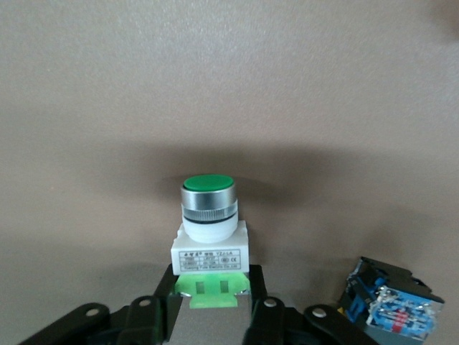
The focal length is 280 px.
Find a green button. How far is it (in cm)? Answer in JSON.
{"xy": [212, 182], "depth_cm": 13.5}
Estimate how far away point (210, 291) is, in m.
0.137
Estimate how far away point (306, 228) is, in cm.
15.8
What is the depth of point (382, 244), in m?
0.161
